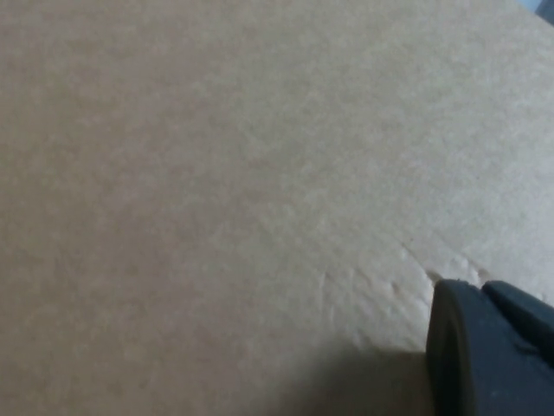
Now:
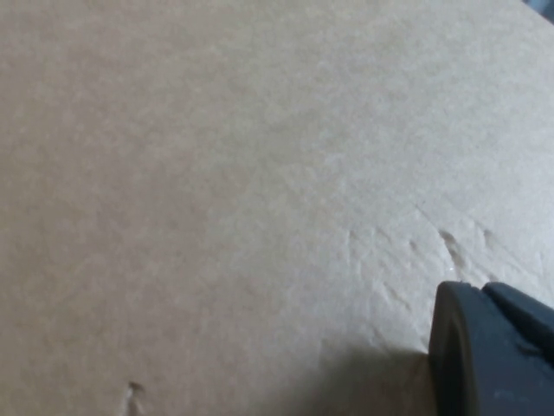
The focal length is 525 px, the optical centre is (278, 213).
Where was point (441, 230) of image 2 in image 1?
[428, 270]
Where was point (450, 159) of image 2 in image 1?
[446, 191]
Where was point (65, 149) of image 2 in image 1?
[31, 193]
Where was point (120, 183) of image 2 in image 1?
[83, 227]
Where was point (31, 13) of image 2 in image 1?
[15, 57]
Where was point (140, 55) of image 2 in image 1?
[120, 94]
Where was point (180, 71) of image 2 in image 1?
[159, 109]
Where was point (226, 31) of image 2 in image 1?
[212, 66]
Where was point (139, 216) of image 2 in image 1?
[99, 261]
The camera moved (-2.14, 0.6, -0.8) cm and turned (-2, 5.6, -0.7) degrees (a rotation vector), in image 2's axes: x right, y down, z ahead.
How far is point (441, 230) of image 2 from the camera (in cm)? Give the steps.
Match in image 1: (428, 270)
Lens distortion: small
Corrected for the turn = (428, 270) rotated by (2, -5.6, 0.7) degrees = (373, 252)
Parallax in x = 373 - 441 = -68 px
Pixels from centre = 373 - 278 = 95 px
Depth = (focal length * move right - pixels from centre * move ahead) / parallax = (525 * (-2.14) - 95 * (-0.8)) / (-68) = (-1123.5 - (-76)) / (-68) = -1047.5 / (-68) = 15.4 cm
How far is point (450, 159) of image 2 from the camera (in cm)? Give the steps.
Match in image 1: (446, 191)
Lens distortion: small
Corrected for the turn = (446, 191) rotated by (2, -5.6, 0.7) degrees = (392, 175)
Parallax in x = 392 - 450 = -58 px
Pixels from centre = 392 - 278 = 114 px
Depth = (focal length * move right - pixels from centre * move ahead) / parallax = (525 * (-2.14) - 114 * (-0.8)) / (-58) = (-1123.5 - (-91.2)) / (-58) = -1032.3 / (-58) = 17.8 cm
